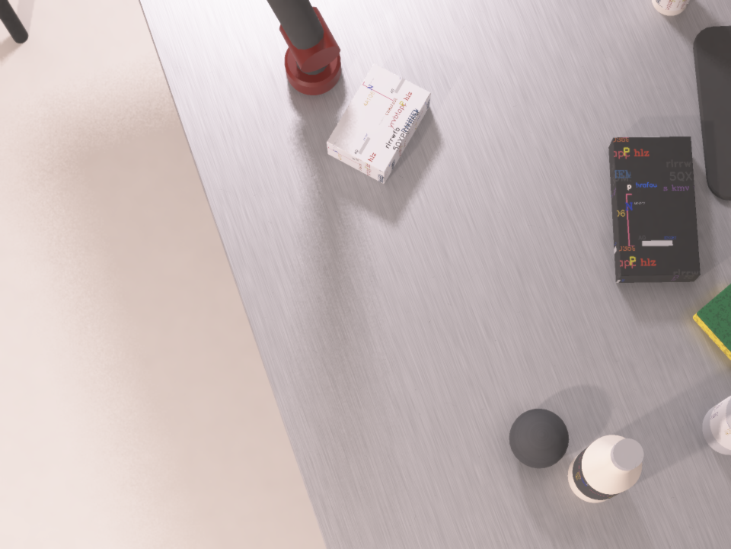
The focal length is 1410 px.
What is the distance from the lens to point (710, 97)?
66.99 inches

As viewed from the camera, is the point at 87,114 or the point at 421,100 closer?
the point at 421,100

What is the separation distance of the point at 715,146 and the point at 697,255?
149 mm

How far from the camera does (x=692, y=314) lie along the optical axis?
1.650 m

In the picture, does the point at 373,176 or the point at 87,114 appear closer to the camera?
the point at 373,176

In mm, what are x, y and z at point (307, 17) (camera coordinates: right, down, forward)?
(-63, -279, 1530)

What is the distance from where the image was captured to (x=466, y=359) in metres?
1.640

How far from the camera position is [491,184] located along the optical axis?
1.690 meters

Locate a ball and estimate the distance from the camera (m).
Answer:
(538,438), 1.552 m

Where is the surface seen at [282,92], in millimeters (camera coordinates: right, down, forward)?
(-102, -222, 1721)

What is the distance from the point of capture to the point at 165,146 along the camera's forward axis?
2480mm

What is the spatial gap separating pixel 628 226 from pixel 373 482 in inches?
16.44

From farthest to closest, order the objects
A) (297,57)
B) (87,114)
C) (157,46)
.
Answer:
(87,114) → (157,46) → (297,57)

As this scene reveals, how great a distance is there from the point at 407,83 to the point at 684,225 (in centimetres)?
36.4

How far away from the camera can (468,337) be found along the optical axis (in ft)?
5.402

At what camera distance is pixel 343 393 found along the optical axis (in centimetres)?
163.3

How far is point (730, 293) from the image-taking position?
1.627 metres

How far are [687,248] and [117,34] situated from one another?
1.280 metres
